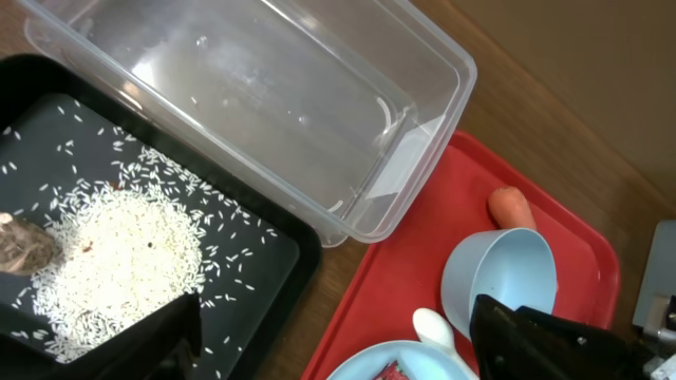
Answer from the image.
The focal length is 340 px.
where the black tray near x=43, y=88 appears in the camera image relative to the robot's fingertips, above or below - above
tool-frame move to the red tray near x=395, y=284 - 5.6 centimeters to the right, then 15.7 centimeters down, then 19.0 centimeters forward
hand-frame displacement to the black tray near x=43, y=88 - 23.4 centimeters to the left, then 2.7 centimeters up, then 20.7 centimeters forward
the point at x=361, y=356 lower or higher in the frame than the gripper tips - lower
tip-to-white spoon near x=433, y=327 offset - 9.2 centimeters to the right, then 19.1 centimeters down, then 16.7 centimeters forward
